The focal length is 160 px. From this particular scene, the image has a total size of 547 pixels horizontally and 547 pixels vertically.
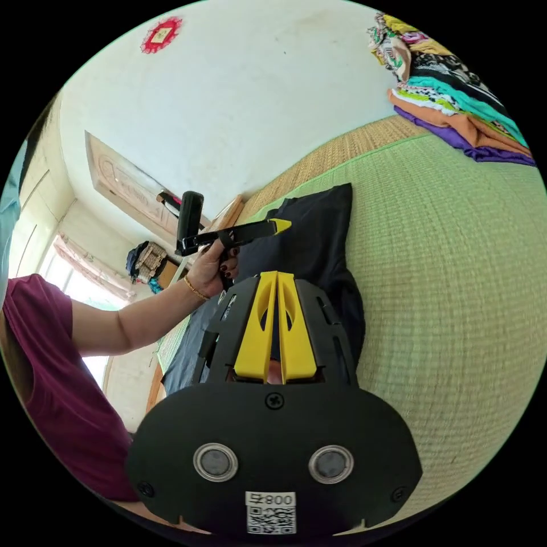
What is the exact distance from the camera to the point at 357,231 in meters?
0.21

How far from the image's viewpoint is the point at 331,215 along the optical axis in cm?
25.8

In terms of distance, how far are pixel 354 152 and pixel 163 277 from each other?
2652mm

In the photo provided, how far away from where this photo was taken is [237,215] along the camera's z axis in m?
0.86

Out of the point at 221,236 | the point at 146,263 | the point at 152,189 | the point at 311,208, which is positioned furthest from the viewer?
the point at 146,263

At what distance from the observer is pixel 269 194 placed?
2.133 feet

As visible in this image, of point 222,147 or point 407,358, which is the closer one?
point 407,358

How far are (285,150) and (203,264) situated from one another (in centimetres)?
67.1

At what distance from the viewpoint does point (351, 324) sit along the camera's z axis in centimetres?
14.9

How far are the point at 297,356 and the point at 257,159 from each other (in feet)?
2.86

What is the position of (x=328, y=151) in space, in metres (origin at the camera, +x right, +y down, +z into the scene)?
(0.190, -0.445, 0.443)

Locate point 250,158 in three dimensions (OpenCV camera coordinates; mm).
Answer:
(-124, -602, 669)

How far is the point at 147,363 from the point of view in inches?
83.08

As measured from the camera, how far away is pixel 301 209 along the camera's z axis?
0.34 m

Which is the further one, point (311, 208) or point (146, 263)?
point (146, 263)

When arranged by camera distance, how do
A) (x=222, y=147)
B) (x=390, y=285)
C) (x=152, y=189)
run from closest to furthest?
(x=390, y=285)
(x=222, y=147)
(x=152, y=189)

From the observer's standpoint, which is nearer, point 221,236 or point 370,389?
point 370,389

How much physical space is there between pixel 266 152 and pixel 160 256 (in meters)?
2.14

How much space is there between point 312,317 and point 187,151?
3.628ft

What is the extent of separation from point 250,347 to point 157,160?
1.37 metres

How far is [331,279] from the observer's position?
19.6cm

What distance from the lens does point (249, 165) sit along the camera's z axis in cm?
71.1

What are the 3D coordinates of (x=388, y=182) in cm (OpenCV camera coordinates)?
(19.9, -16.6, 20.5)
